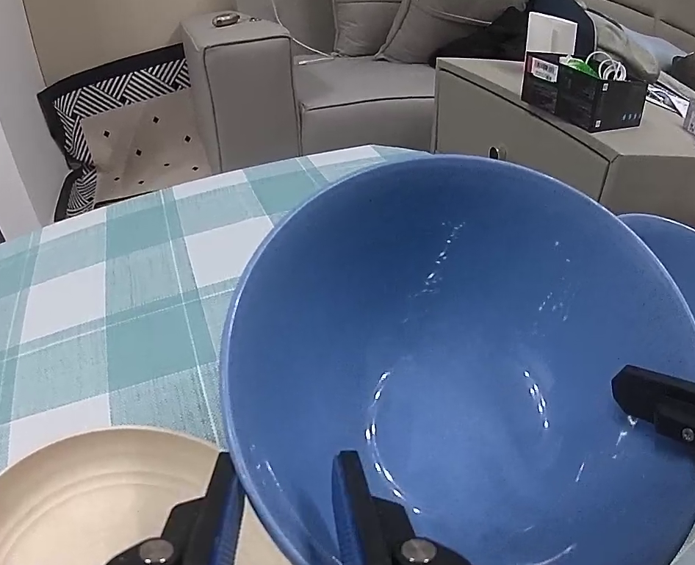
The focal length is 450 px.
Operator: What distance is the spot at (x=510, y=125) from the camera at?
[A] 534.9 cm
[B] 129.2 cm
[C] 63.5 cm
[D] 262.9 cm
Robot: C
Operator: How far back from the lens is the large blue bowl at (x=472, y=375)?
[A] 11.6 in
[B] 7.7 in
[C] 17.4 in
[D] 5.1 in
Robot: B
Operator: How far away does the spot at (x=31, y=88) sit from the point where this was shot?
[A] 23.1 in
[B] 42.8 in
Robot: B
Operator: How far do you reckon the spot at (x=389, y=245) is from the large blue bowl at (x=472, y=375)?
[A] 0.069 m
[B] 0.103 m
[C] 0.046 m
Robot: A
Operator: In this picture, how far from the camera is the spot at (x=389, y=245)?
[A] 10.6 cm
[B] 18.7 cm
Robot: B
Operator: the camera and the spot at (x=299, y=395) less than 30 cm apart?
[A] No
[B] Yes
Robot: B
